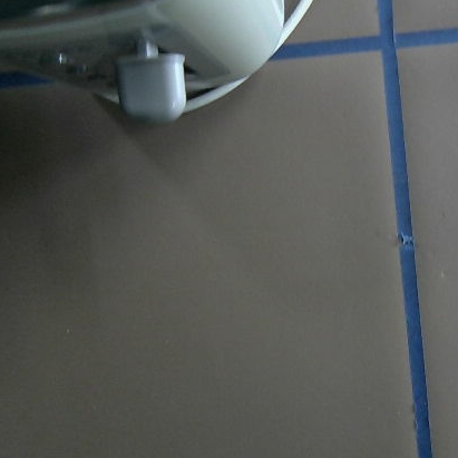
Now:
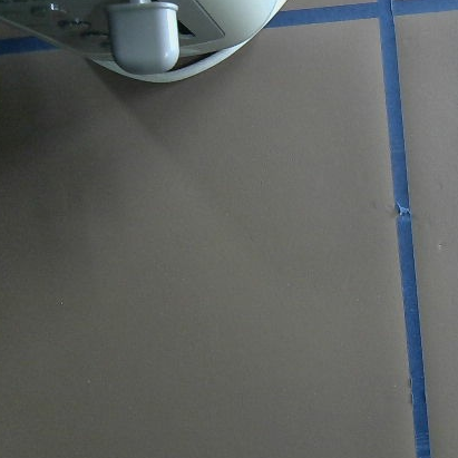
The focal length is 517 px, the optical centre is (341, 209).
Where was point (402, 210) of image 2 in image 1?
[406, 238]
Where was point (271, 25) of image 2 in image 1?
[275, 58]
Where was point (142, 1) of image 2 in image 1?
[149, 54]
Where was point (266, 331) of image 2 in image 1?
[271, 359]
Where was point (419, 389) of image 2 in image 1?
[422, 416]
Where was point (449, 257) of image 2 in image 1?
[452, 286]
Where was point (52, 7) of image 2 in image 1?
[61, 57]
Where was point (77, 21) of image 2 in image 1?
[85, 68]
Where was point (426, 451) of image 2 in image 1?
out of view
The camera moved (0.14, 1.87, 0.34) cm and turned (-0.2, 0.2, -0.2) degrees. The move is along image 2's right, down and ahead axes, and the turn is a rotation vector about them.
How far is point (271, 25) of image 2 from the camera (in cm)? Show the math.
Same point in image 1: (275, 58)
Lens distortion: small
Without the rotation = (275, 58) rotated by (0.2, -0.2, 0.2) degrees = (274, 56)
Parallax in y = 56 − 25 = 31 px
Pixels from centre = 56 − 209 = -153 px
Depth = (focal length × move down − pixels from centre × move ahead) ÷ parallax = (517 × 1.87 − (-153) × 0.34) ÷ 31 = (966.79 − (-52.02)) ÷ 31 = 1018.81 ÷ 31 = 32.9 cm
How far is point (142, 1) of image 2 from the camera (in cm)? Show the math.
Same point in image 1: (149, 54)
Lens distortion: small
Without the rotation = (149, 54) rotated by (0.2, -0.2, 0.2) degrees = (147, 51)
Parallax in y = 51 − 1 = 50 px
Pixels from centre = 51 − 209 = -158 px
Depth = (focal length × move down − pixels from centre × move ahead) ÷ parallax = (517 × 1.87 − (-158) × 0.34) ÷ 50 = (966.79 − (-53.72)) ÷ 50 = 1020.51 ÷ 50 = 20.4 cm
